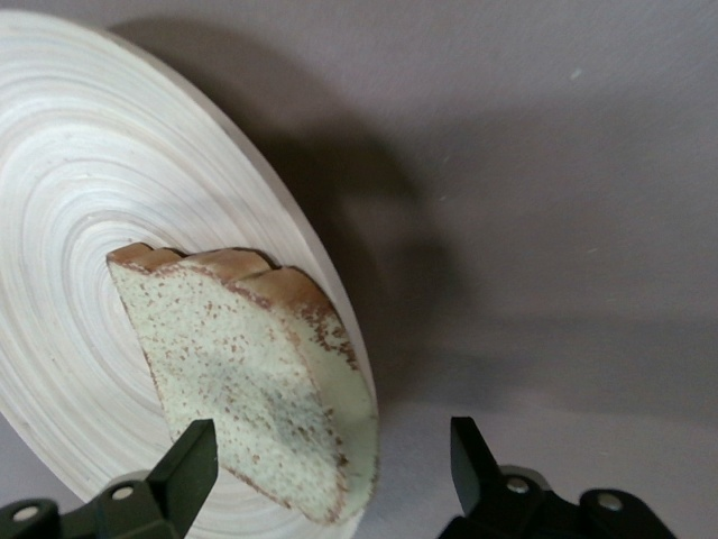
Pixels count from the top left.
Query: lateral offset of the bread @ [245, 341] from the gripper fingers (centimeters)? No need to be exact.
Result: Left by 3 centimeters.
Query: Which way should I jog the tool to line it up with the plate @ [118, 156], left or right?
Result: Left.
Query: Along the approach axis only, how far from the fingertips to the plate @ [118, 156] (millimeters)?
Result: 41 millimeters.
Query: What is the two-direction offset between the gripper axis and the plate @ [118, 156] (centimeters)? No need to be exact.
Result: Left by 10 centimeters, up by 11 centimeters.
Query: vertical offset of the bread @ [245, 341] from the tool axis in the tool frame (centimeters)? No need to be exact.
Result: Up by 3 centimeters.
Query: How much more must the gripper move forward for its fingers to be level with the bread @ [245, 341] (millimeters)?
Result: 6 millimeters.
